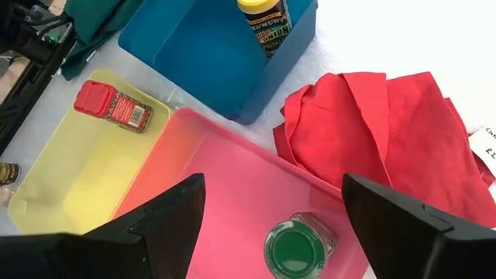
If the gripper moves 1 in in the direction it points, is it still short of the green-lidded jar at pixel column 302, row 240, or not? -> yep
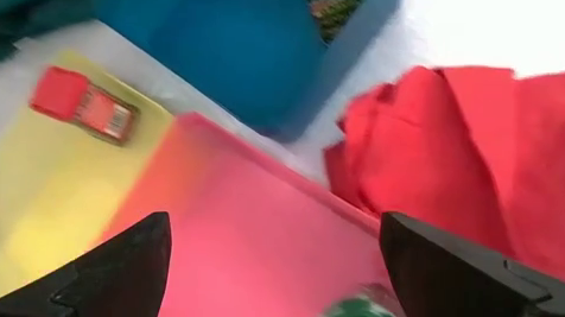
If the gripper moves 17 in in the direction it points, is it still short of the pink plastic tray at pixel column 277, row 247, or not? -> nope
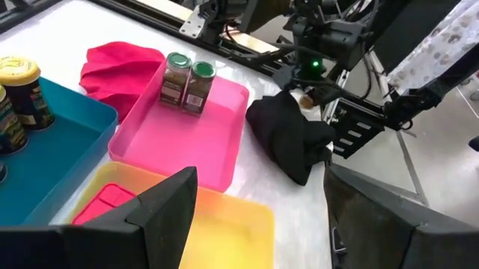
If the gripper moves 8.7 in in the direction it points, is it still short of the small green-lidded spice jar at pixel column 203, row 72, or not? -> yep
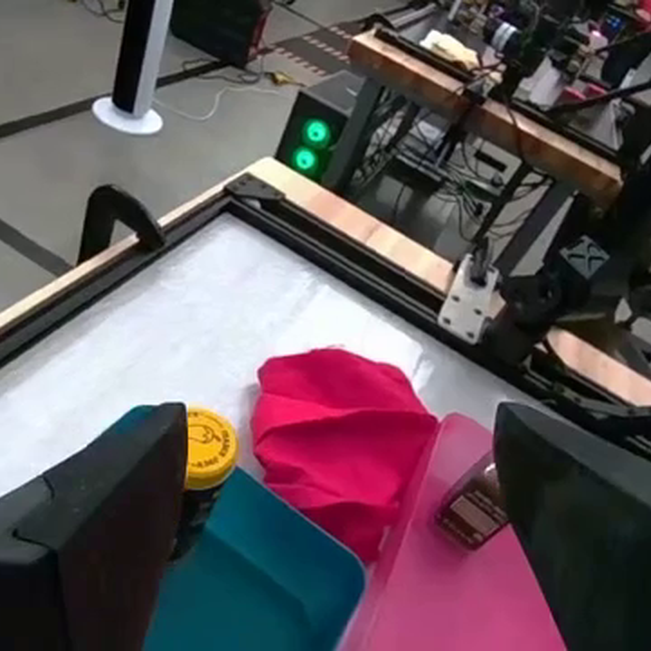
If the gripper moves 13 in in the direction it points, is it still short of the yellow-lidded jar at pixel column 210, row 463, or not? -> nope
